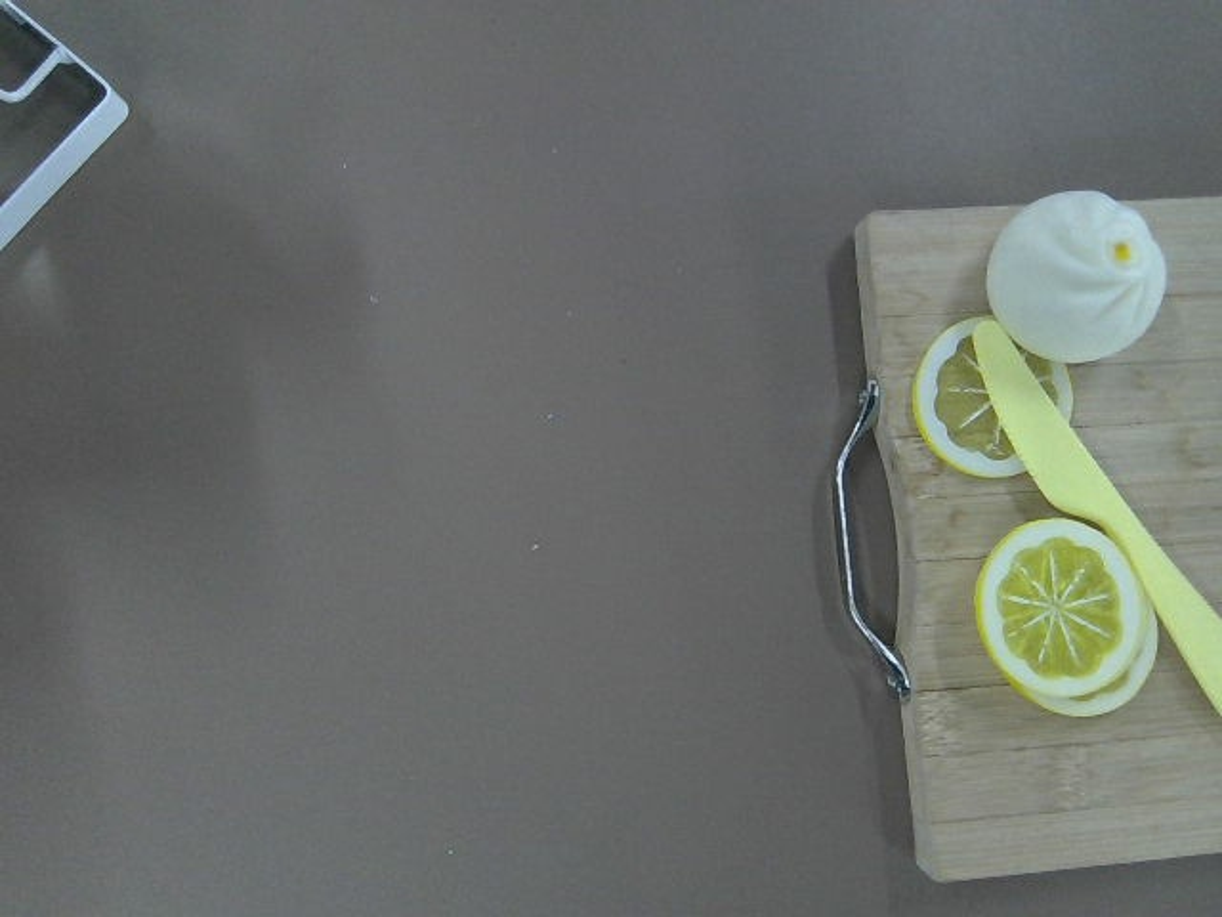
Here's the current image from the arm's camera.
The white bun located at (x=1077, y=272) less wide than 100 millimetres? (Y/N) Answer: Y.
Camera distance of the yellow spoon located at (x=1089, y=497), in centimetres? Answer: ~31.0 centimetres.
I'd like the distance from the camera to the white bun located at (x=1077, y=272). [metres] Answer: ~0.291 metres.
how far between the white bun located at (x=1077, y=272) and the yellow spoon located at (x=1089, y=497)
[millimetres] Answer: ~78 millimetres.
